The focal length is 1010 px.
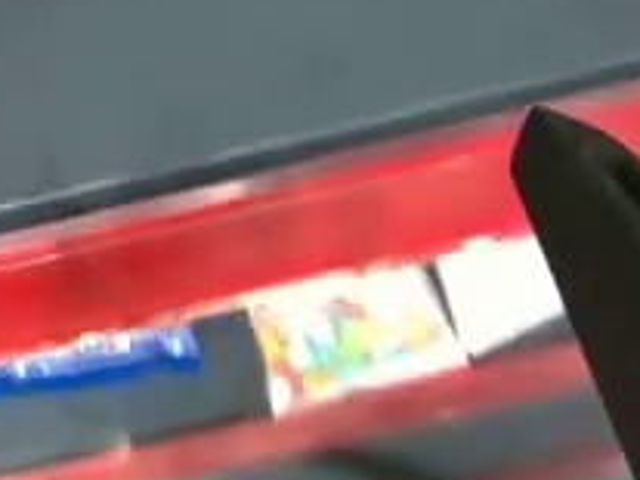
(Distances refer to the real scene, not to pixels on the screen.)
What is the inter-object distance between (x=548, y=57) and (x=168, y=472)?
45.9cm

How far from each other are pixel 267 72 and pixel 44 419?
0.426m

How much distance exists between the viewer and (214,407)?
66.3cm

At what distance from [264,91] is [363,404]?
1.426 feet

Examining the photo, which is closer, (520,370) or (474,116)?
(474,116)

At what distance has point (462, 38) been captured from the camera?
0.293 metres

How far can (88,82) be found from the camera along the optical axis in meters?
0.276

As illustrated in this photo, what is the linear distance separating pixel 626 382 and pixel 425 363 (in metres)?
0.576

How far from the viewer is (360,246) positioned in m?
0.289

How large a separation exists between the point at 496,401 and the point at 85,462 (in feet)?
0.909

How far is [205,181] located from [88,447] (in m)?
0.420

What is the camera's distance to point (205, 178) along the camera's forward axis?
0.888ft

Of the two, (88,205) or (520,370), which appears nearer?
(88,205)

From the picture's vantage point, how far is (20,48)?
0.910 feet

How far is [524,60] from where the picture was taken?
11.49 inches

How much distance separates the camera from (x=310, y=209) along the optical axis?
276 millimetres

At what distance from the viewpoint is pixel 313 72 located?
284mm

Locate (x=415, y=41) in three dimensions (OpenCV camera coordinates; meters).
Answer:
(0.025, -0.054, 0.291)

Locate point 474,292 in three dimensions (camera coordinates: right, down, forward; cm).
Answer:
(9.2, 3.3, 69.6)

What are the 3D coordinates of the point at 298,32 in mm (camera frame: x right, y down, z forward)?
(-7, -58, 288)
